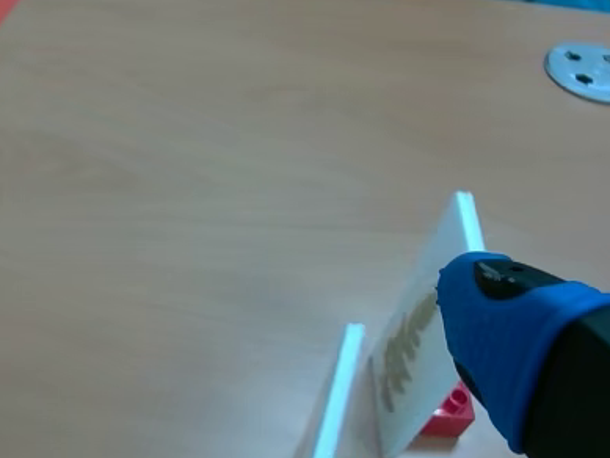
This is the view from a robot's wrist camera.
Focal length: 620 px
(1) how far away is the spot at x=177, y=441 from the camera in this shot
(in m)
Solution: 0.270 m.
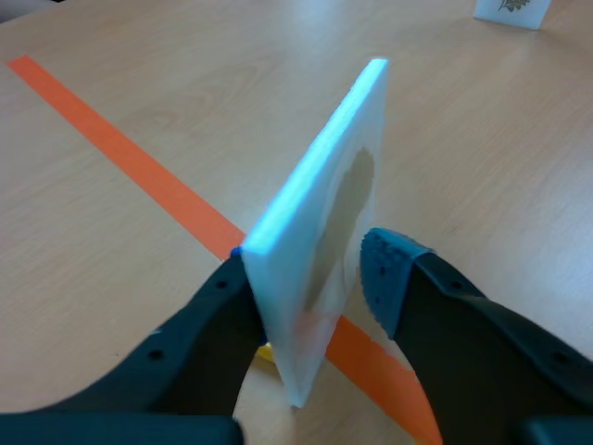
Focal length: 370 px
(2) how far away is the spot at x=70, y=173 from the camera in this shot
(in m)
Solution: 0.232 m.
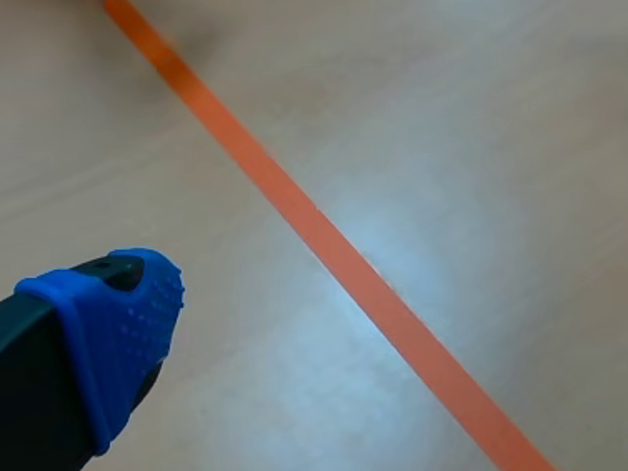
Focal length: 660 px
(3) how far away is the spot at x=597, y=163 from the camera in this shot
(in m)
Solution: 0.392 m.
